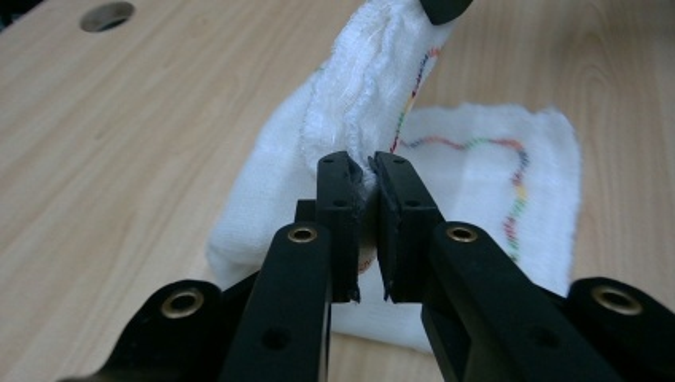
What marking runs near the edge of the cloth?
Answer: A line of multicoloured stitching runs near the edge of the cloth.
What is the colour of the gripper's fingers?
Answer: The gripper's fingers are black.
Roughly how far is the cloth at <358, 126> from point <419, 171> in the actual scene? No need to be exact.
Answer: 10 cm
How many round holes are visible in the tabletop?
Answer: There is one round hole visible in the tabletop.
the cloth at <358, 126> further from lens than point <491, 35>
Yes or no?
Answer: no
